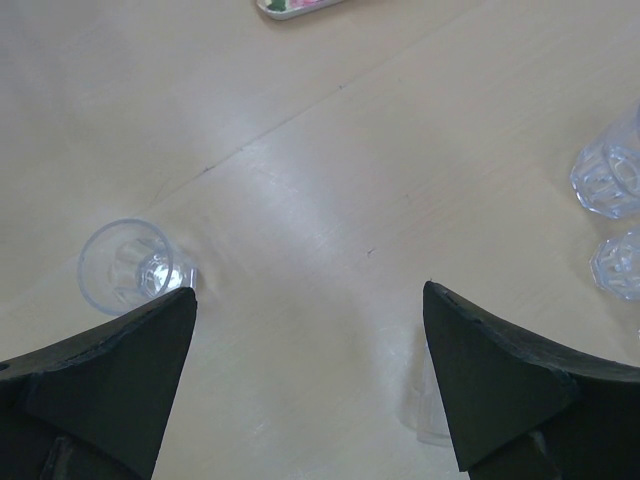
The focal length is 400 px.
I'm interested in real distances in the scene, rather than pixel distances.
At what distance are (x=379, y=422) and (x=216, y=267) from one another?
0.176 metres

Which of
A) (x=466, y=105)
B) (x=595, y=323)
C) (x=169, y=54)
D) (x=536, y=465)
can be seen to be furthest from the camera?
(x=169, y=54)

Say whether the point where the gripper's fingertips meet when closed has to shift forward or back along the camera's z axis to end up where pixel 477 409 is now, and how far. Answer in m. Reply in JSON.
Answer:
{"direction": "back", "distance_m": 0.052}

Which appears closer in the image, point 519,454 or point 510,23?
point 519,454

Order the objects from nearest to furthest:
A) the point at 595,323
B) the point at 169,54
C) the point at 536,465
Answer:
the point at 536,465, the point at 595,323, the point at 169,54

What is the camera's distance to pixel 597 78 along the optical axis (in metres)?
0.346

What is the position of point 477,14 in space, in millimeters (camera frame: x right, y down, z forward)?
(145, -212, 363)

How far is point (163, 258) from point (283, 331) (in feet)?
0.387

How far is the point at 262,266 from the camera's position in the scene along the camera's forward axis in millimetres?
325

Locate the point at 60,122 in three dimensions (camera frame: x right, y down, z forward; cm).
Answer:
(-24.0, -11.1, 35.9)

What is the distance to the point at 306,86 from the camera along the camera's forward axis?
356 mm

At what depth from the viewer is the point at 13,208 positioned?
34.4 centimetres

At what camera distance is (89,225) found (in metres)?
0.338

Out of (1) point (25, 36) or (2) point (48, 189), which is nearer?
(2) point (48, 189)

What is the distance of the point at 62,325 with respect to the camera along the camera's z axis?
0.322 m

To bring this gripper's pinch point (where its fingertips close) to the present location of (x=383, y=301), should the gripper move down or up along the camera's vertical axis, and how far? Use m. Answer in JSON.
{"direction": "down", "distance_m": 0.027}

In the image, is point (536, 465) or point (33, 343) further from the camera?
point (33, 343)

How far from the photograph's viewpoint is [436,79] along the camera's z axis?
13.85 inches

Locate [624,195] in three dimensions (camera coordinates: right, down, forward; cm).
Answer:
(22.6, -3.6, 29.2)

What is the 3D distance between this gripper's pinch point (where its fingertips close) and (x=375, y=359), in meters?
0.179

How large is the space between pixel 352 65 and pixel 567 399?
13.79 inches

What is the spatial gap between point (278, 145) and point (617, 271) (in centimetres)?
29.0

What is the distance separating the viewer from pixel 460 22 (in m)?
0.362

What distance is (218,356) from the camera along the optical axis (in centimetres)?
31.2

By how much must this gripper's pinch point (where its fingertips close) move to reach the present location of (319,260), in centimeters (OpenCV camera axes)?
(0.3, -0.5, 17.5)

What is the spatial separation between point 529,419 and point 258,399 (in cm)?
26.2

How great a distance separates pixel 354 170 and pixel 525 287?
0.168m
